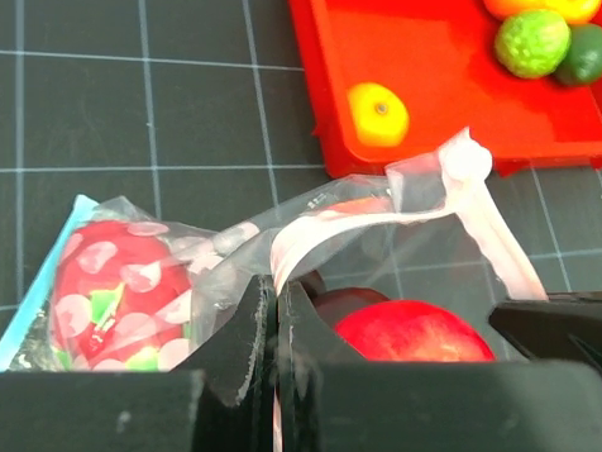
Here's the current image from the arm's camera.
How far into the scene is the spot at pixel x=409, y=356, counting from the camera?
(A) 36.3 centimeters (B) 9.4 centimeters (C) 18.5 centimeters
(C) 18.5 centimeters
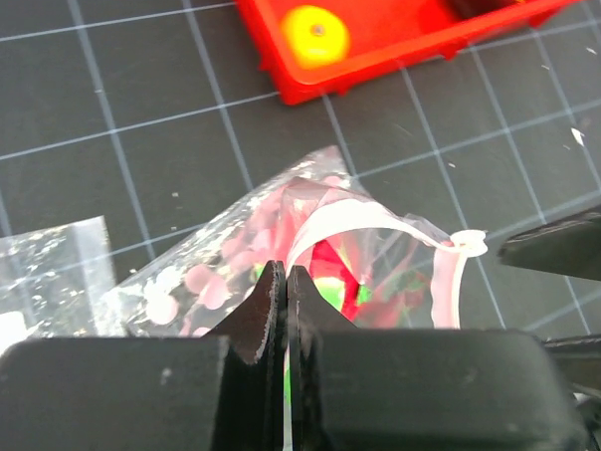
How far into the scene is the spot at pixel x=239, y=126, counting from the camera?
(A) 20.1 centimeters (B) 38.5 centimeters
(B) 38.5 centimeters
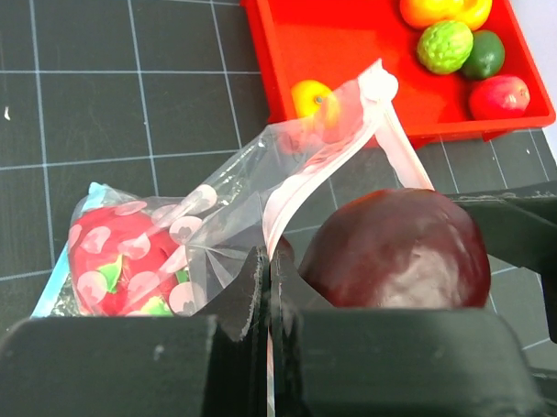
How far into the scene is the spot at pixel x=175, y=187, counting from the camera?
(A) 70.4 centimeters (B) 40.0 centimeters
(B) 40.0 centimeters
